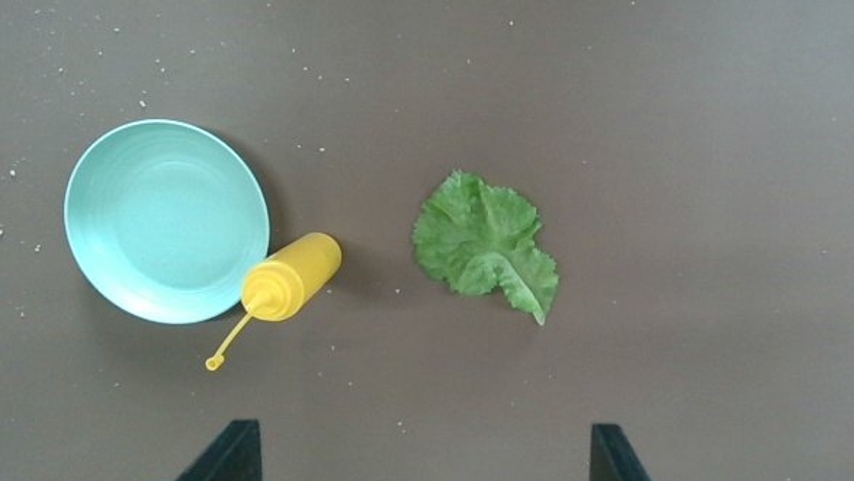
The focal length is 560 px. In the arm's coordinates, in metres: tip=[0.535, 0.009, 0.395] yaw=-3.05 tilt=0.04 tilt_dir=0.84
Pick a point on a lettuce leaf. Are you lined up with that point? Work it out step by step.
Lettuce leaf: at (475, 228)
Going straight down, the gripper lands at: (465, 236)
Error right in the picture ≈ 0.011 m
Error up in the picture ≈ 0.008 m
Picture right, in the arm's axes = (cos(yaw), sin(yaw)) = (cos(-3.05), sin(-3.05)) = (-0.996, -0.091)
Picture up, in the arm's axes = (-sin(yaw), cos(yaw)) = (0.091, -0.996)
Move = error right * picture right + error up * picture up = 0.011 * (-0.996, -0.091) + 0.008 * (0.091, -0.996) = (-0.010, -0.009) m
New position = tip + move = (0.535, 0.009) + (-0.010, -0.009) = (0.525, 0.000) m
Length of the move = sqrt((-0.010)^2 + (-0.009)^2) = 0.013 m
Lined up (within 0.02 m)? 0.013 < 0.02, so yes
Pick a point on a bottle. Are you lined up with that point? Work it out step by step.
Bottle: at (282, 281)
Going straight down, the gripper lands at: (465, 236)
Error right in the picture ≈ -0.132 m
Error up in the picture ≈ -0.011 m
Picture right, in the arm's axes = (cos(yaw), sin(yaw)) = (cos(-3.05), sin(-3.05)) = (-0.996, -0.091)
Picture up, in the arm's axes = (-sin(yaw), cos(yaw)) = (0.091, -0.996)
Move = error right * picture right + error up * picture up = -0.132 * (-0.996, -0.091) + (-0.011) * (0.091, -0.996) = (0.130, 0.023) m
New position = tip + move = (0.535, 0.009) + (0.130, 0.023) = (0.665, 0.032) m
Length of the move = sqrt(0.130^2 + 0.023^2) = 0.132 m
Lined up (within 0.02 m)? 0.132 >= 0.02, so no
